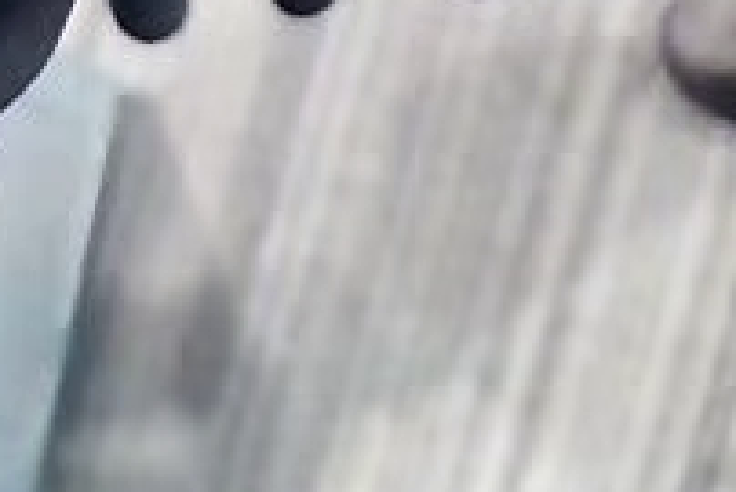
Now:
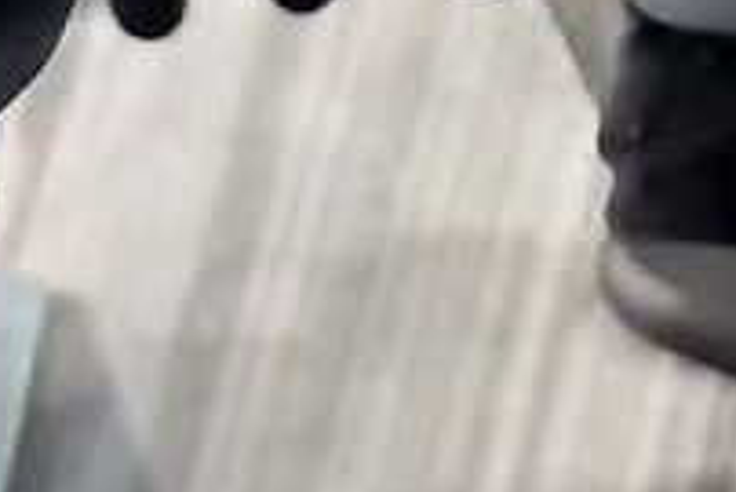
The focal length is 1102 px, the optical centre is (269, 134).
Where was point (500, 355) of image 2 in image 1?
[559, 128]
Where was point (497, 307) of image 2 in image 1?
[556, 83]
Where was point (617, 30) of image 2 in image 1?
out of view
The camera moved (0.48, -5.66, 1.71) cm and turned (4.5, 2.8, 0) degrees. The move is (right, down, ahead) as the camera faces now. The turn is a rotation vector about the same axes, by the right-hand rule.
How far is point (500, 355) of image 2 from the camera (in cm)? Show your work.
Match in image 1: (559, 128)
Lens distortion: small
Corrected for the turn = (559, 128) rotated by (-4.5, -2.8, 0) degrees = (503, 214)
Disparity in y = 214 − 355 = -141 px
Pixels from centre = 214 − 134 = 80 px
Depth = (focal length × move down − pixels from centre × move ahead) ÷ disparity = (1102 × (-5.66) − 80 × 1.71) ÷ (-141) = (-6237.32 − 136.8) ÷ (-141) = -6374.12 ÷ (-141) = 45.2 cm
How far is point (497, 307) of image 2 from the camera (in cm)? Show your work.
Match in image 1: (556, 83)
Lens distortion: small
Corrected for the turn = (556, 83) rotated by (-4.5, -2.8, 0) degrees = (499, 170)
Disparity in y = 170 − 307 = -137 px
Pixels from centre = 170 − 134 = 36 px
Depth = (focal length × move down − pixels from centre × move ahead) ÷ disparity = (1102 × (-5.66) − 36 × 1.71) ÷ (-137) = (-6237.32 − 61.56) ÷ (-137) = -6298.88 ÷ (-137) = 46.0 cm
